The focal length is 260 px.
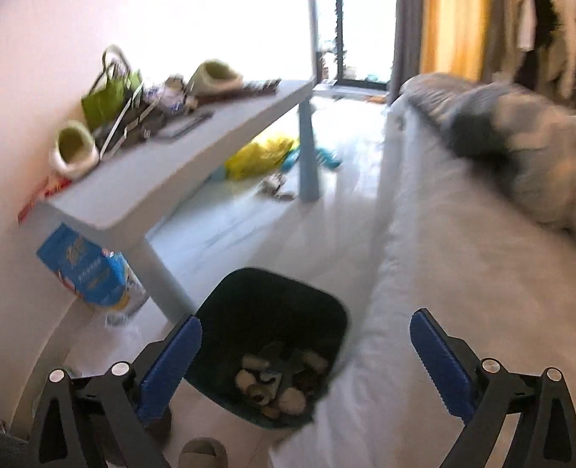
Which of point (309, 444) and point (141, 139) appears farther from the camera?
point (141, 139)

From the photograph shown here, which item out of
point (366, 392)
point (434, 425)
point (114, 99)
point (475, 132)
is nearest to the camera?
point (434, 425)

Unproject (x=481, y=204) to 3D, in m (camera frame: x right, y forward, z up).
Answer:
(0.234, 0.252, 0.037)

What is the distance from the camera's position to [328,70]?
200.8 centimetres

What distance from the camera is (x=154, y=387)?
0.07m

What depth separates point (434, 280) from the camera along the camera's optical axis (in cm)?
20.1

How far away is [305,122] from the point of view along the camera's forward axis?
2.611 feet

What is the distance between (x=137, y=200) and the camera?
30.5 centimetres

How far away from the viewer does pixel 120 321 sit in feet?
2.15

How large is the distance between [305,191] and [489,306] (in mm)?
854

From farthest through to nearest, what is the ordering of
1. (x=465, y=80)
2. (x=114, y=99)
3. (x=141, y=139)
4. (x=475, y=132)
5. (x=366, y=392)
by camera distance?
1. (x=465, y=80)
2. (x=114, y=99)
3. (x=141, y=139)
4. (x=475, y=132)
5. (x=366, y=392)

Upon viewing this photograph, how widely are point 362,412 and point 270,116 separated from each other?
546mm

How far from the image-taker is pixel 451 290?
0.603 ft

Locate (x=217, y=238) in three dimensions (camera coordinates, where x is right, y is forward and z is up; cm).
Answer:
(-24.7, 89.8, -1.4)

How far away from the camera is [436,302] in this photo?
18.4 centimetres

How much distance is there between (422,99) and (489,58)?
4.330 ft

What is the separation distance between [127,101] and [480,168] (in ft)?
2.68

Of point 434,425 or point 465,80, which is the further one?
point 465,80

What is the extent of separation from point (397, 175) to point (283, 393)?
984 millimetres

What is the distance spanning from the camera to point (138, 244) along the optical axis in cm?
32.7

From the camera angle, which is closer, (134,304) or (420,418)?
(420,418)

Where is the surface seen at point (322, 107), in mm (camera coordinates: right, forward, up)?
(247, 1791, 953)

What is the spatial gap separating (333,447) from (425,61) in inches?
77.12
